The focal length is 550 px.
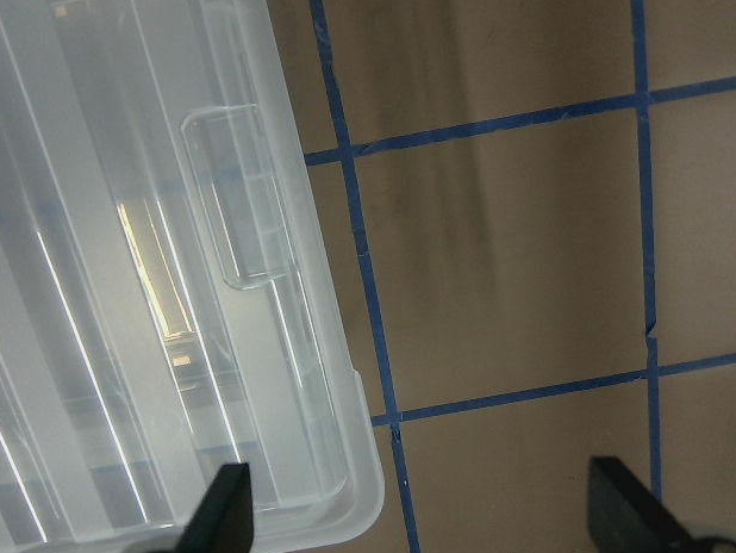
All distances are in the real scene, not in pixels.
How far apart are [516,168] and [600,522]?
0.349 metres

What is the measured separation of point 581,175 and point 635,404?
0.727 feet

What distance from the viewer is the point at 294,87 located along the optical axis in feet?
1.396

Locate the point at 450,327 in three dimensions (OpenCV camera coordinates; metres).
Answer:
(0.072, 0.044, 0.483)

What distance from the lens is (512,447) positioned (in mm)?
519

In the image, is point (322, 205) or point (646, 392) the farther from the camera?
point (646, 392)

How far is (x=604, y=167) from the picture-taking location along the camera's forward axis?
448mm

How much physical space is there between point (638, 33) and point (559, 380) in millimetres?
294

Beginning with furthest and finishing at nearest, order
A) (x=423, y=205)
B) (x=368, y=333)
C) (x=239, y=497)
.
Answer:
(x=368, y=333)
(x=423, y=205)
(x=239, y=497)

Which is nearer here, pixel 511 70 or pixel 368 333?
pixel 511 70

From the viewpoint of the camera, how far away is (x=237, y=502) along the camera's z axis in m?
0.132

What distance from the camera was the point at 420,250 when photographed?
18.25 inches

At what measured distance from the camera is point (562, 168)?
44.7 centimetres

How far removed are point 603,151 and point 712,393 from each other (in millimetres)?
254

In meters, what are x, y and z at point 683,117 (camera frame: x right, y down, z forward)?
(0.252, -0.127, 0.438)

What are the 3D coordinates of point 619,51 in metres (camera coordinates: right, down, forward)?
(0.194, -0.173, 0.423)

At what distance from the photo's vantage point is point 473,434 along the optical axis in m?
0.514

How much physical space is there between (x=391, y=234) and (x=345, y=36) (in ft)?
0.512

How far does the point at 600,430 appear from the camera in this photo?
0.516m

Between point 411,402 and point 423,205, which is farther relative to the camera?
point 411,402

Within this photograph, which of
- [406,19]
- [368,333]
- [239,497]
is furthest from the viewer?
[368,333]

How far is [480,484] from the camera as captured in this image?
1.737 feet

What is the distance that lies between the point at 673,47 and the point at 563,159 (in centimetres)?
11.6
